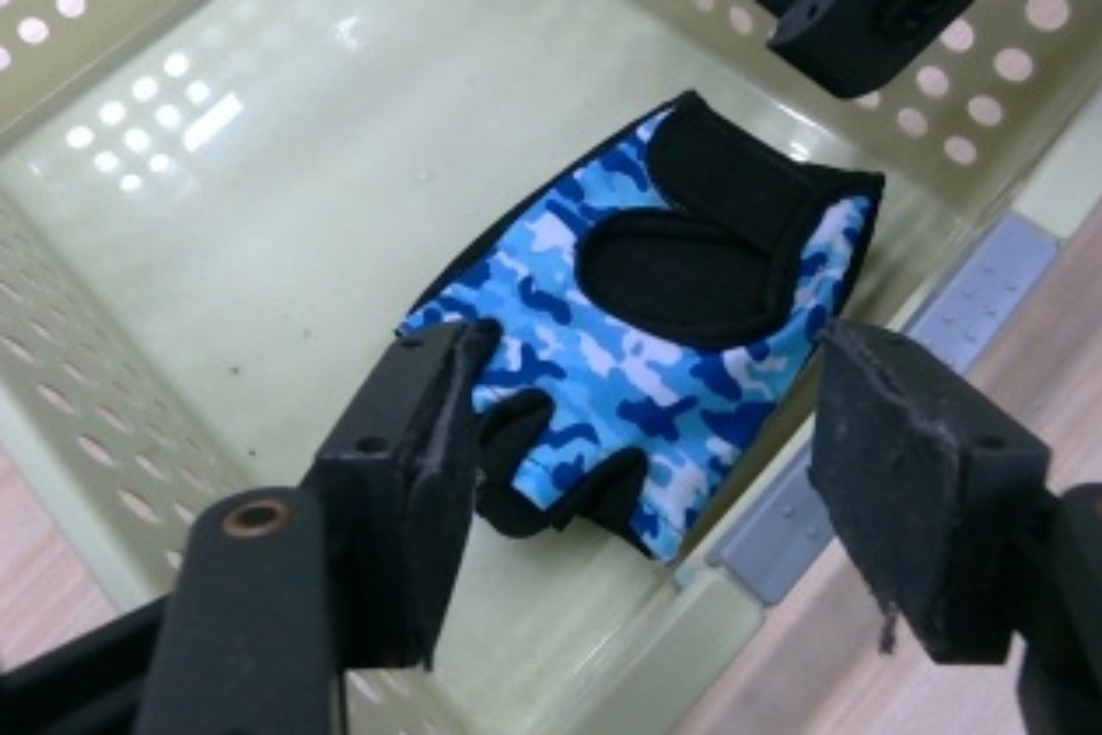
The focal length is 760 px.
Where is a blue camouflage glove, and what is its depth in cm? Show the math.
Location: (662, 278)
Endpoints: (486, 516), (746, 134)
Apparent span = √((746 - 486)² + (516 - 134)²) = 462 px
Real span ≈ 11.7 cm
Distance from the camera = focal length × real span / apparent span = 760 × 11.7 / 462 = 19.2 cm
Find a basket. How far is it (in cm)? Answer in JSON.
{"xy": [208, 103], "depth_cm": 26.1}
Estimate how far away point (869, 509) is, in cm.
8.4
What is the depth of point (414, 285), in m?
0.226
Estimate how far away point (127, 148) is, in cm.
25.6
